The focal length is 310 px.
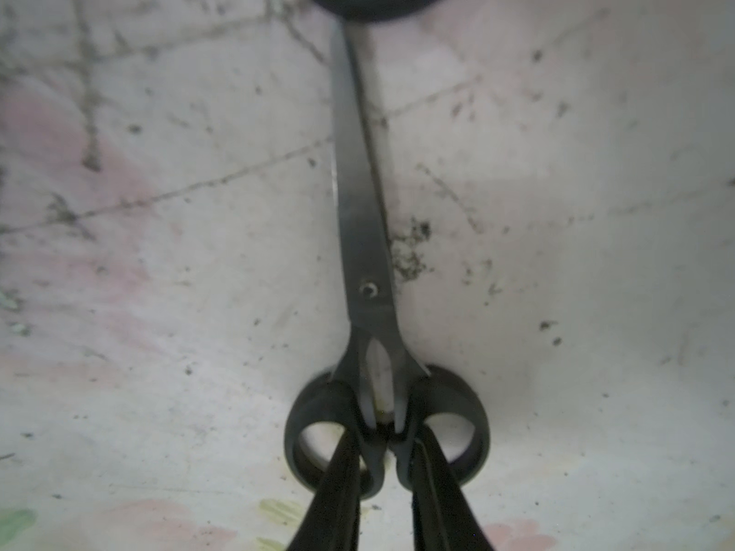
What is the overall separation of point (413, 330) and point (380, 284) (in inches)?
0.65

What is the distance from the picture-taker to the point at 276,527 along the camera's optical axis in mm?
129

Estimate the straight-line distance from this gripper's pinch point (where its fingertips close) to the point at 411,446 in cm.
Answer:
1.1

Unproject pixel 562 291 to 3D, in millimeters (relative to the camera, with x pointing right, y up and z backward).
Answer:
(43, -3, -67)

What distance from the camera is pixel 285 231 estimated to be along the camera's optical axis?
0.201ft

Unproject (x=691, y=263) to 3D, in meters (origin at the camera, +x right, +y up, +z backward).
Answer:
(0.070, 0.002, -0.063)

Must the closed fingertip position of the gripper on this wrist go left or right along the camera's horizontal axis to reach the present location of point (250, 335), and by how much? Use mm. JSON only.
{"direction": "left", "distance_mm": 33}

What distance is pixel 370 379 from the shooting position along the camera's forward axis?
0.266 feet

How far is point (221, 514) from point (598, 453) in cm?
13.8

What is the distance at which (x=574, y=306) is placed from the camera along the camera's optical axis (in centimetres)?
6.9

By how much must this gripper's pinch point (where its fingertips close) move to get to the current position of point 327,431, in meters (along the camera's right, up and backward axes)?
(-0.017, 0.006, 0.002)

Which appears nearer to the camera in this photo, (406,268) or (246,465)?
(406,268)

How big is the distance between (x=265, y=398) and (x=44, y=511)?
110mm

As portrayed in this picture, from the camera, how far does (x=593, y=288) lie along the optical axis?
6.6cm

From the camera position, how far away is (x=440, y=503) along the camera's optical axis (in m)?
0.065

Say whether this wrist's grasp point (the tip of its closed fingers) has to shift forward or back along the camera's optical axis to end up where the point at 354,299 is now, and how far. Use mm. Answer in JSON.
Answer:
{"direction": "back", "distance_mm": 29}

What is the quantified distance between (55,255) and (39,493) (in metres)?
0.104

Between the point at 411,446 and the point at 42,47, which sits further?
the point at 411,446

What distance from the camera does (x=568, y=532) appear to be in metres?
0.131

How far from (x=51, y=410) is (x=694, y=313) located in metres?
0.169

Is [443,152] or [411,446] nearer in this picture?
[443,152]

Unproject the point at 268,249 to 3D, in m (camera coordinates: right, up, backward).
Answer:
(-0.020, 0.005, -0.064)

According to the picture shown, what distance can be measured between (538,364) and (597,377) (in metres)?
0.019

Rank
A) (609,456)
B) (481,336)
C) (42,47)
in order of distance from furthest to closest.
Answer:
(609,456) > (481,336) > (42,47)

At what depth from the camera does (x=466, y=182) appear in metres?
0.055

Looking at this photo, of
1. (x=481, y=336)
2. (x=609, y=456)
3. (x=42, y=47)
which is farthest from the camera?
(x=609, y=456)

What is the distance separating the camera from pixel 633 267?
0.208 ft
